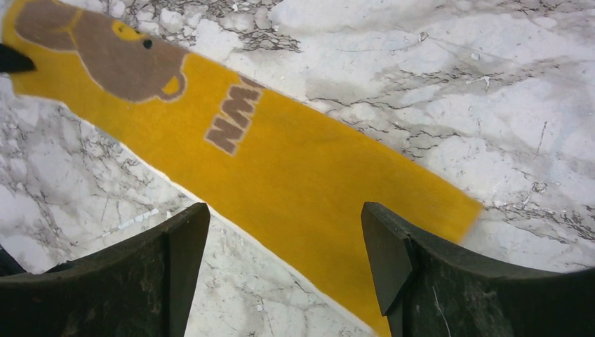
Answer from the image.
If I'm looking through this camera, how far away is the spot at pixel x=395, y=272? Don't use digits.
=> ten centimetres
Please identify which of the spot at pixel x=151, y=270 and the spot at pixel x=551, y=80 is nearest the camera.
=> the spot at pixel x=151, y=270
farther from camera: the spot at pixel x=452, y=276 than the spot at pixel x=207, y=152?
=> nope
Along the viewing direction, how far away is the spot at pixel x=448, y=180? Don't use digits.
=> twenty-two centimetres
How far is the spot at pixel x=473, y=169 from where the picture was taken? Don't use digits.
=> twenty-two centimetres
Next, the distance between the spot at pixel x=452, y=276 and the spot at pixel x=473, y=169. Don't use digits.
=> eighteen centimetres
